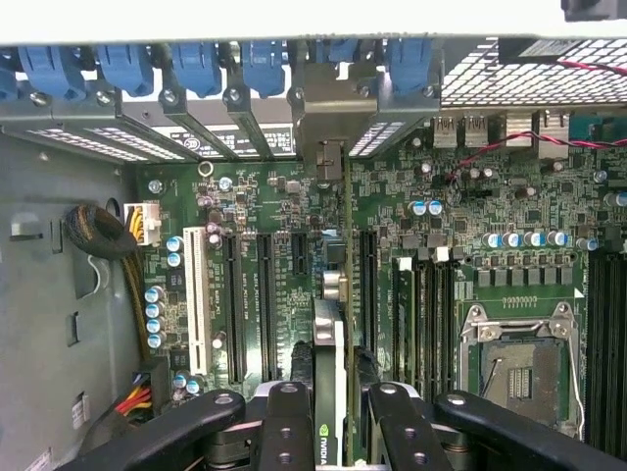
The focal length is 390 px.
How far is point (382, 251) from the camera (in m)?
0.235
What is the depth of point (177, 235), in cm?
23.1
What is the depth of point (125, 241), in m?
0.187
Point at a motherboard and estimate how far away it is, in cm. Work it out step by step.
Location: (466, 287)
Edge pixels: (143, 249), (589, 291)
Apparent size = √((589 - 143)² + (291 - 249)²) = 448 px
Real size ≈ 27.8 cm
Distance from the camera = focal length · real size / apparent size = 390 · 27.8 / 448 = 24.2 cm
